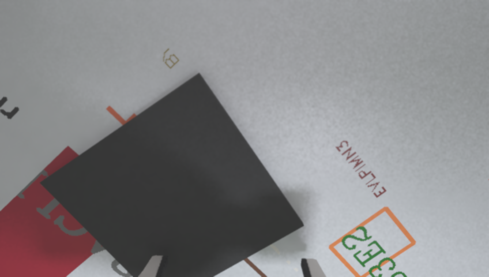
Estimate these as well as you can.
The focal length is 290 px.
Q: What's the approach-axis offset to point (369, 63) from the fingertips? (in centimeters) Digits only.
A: 1.0
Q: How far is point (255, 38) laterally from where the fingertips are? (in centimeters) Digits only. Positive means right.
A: 0.9
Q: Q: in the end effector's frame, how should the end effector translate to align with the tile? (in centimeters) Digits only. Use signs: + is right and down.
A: (-2.8, -3.8)
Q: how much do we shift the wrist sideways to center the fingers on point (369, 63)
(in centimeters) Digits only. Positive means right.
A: 5.9
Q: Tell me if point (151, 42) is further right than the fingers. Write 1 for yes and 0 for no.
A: 0
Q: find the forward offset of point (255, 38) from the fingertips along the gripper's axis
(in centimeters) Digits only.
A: 0.8
